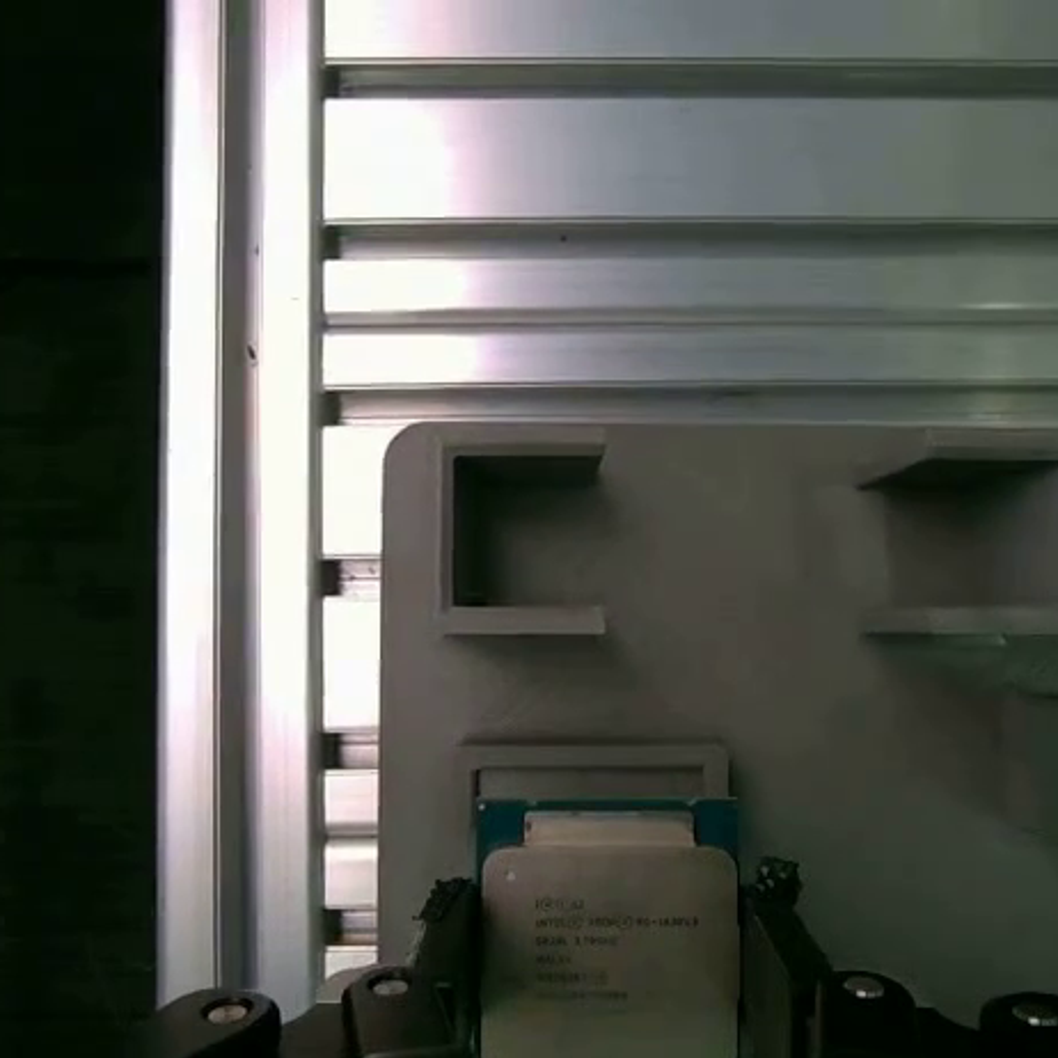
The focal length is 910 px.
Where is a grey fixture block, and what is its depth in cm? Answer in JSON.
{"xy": [990, 520], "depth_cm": 19.8}
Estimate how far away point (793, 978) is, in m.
0.12
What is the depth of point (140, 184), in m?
1.05
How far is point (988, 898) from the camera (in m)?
0.20
